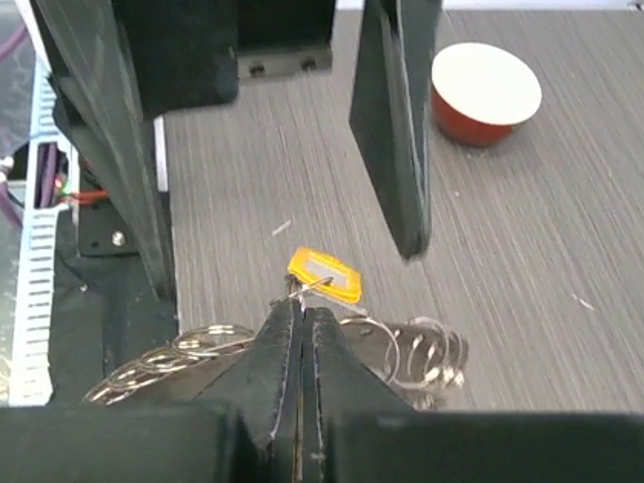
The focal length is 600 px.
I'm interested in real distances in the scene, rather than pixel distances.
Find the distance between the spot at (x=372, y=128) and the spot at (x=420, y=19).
3.9cm.
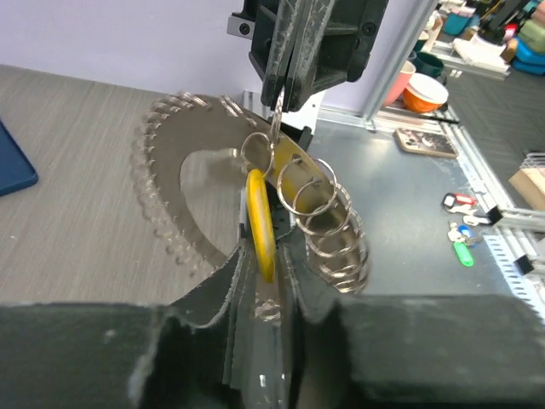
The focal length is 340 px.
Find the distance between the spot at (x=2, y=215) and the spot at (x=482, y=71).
137.8cm.
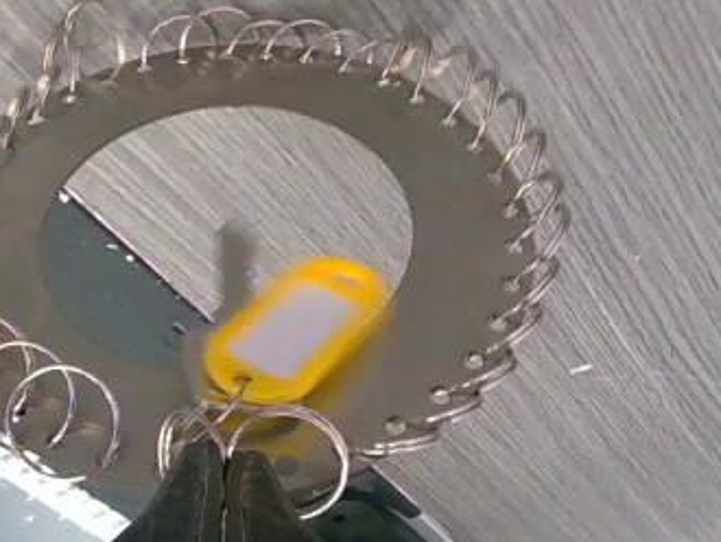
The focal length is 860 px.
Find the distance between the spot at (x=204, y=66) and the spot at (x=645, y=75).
12.7cm.
